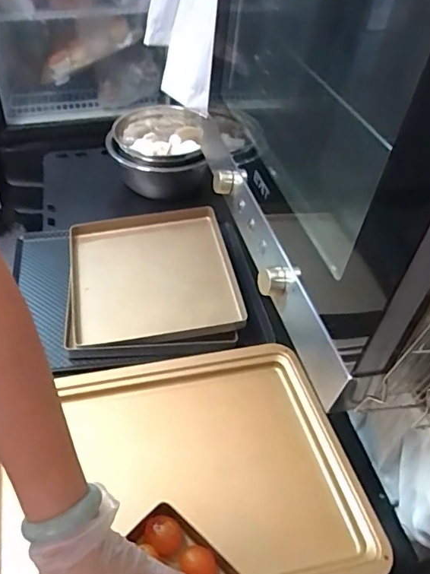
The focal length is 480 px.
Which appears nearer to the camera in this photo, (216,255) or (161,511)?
(161,511)

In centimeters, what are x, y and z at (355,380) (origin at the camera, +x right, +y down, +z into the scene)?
(14.3, 9.8, 53.4)

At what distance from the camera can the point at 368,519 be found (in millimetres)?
633

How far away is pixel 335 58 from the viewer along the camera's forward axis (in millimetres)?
1454

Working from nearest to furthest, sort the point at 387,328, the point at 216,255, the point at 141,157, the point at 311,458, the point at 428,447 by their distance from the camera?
1. the point at 387,328
2. the point at 428,447
3. the point at 311,458
4. the point at 216,255
5. the point at 141,157

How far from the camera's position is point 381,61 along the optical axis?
143.0cm

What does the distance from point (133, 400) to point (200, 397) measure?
0.335 feet

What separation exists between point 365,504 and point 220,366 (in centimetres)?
26.7

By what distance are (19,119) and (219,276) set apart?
1001mm

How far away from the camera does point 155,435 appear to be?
0.703m

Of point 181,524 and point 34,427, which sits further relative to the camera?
point 181,524

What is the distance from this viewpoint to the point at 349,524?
0.632m

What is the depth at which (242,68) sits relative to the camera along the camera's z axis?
4.739 feet

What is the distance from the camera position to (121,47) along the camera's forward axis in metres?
1.374

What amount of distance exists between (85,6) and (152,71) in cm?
25.5

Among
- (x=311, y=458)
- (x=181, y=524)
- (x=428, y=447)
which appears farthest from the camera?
(x=311, y=458)

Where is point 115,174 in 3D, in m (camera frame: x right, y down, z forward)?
(-0.277, -0.309, 1.299)

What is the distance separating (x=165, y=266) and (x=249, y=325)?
192 millimetres

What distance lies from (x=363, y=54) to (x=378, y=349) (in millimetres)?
1193

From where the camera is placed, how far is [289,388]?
2.498 ft

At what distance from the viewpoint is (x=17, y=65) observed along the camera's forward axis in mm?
1552

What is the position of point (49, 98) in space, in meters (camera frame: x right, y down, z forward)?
(-0.559, -0.630, 1.551)

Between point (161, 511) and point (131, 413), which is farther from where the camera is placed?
point (131, 413)
